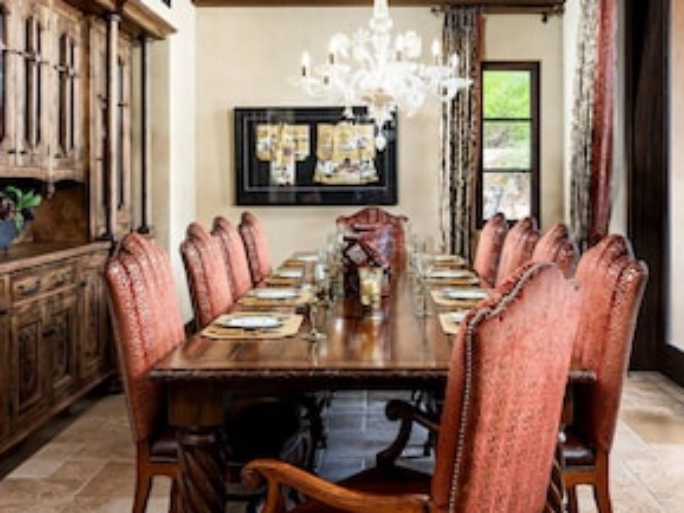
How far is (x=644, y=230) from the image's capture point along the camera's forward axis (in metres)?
5.14

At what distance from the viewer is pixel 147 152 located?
560cm

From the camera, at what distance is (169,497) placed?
3.17 metres

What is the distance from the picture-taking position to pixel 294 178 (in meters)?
6.54

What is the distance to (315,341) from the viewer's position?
90.4 inches

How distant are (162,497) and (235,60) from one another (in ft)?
14.1

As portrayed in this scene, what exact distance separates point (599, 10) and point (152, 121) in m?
3.36

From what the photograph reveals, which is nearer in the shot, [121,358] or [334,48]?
[121,358]

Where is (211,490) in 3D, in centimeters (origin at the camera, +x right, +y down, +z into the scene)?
(-36, 64, 216)

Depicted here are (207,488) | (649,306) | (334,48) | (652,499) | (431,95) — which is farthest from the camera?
(431,95)

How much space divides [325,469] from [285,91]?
155 inches

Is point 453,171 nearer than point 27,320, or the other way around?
point 27,320

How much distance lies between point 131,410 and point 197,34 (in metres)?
4.82

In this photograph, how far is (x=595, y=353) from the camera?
2.35 metres

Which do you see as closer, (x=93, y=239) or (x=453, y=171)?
(x=93, y=239)

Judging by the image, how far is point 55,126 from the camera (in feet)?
13.5

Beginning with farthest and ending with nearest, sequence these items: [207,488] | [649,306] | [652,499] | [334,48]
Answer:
[649,306] → [334,48] → [652,499] → [207,488]

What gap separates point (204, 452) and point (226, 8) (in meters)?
5.16

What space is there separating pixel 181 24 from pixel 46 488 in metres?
3.95

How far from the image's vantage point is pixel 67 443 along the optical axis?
3.89 meters

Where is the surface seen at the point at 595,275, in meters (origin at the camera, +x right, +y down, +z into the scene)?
(0.84, 0.06, 2.49)

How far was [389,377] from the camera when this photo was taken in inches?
82.4

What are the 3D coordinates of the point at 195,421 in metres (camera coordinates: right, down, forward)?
(-0.40, 0.45, 2.14)
